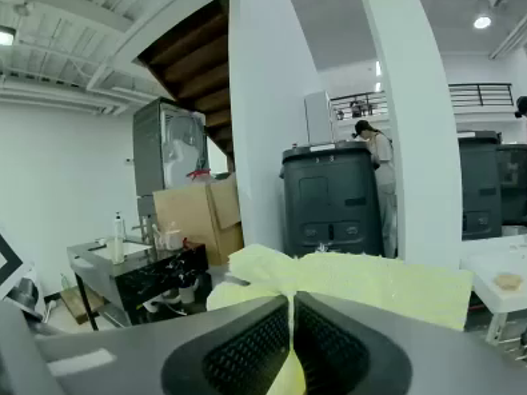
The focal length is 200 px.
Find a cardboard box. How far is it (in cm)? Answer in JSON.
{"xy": [206, 211], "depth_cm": 103.3}
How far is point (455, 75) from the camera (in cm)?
418.5
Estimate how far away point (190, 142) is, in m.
1.765
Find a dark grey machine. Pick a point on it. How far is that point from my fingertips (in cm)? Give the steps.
Where the fingertips would meet: at (282, 290), depth ≈ 10.7 cm
Dark grey machine: at (330, 182), depth ≈ 108.7 cm
Ahead = object depth - fingertip depth = 108.7 - 10.7 = 98.0 cm
Right of the fingertips ≈ 20.1 cm
Down from the fingertips ≈ -12.8 cm
Straight-line distance = √(ahead² + right² + down²) = √(98.0² + 20.1² + (-12.8)²) = 100.9 cm
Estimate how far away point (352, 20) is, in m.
3.535
